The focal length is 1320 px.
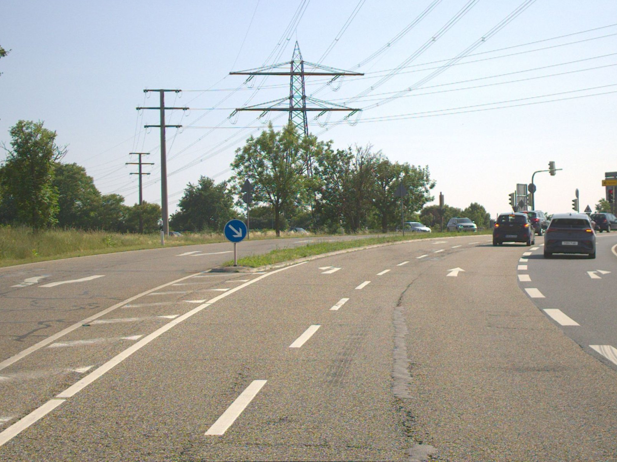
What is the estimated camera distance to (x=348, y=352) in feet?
47.3

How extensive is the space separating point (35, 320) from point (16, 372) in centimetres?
604

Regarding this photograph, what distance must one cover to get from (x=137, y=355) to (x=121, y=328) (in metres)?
3.20

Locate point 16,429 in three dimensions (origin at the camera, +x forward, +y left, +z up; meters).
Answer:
(9.30, 2.06, -1.39)

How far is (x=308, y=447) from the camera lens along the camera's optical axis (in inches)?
339

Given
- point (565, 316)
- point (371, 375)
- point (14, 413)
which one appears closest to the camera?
point (14, 413)

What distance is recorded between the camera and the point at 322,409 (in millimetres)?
10283

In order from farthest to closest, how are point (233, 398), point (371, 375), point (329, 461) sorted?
point (371, 375) → point (233, 398) → point (329, 461)

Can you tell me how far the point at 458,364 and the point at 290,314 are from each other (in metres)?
6.49

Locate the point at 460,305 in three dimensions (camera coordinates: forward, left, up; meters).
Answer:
(22.18, -2.55, -1.25)

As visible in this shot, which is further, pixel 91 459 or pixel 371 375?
pixel 371 375

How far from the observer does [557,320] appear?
63.8 ft

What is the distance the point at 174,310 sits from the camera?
20282mm

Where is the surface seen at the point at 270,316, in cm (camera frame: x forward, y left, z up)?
(1943, 56, -125)

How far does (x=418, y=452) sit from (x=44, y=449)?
2387 mm

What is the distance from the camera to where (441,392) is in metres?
11.4

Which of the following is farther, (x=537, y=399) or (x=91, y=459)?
(x=537, y=399)

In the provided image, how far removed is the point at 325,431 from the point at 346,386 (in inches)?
95.0

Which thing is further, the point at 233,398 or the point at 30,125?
the point at 30,125

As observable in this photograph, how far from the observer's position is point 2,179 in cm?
4679

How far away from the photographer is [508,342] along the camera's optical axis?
16.1 m

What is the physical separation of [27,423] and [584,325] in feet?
35.5

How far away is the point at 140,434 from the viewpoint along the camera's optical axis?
9.09 meters
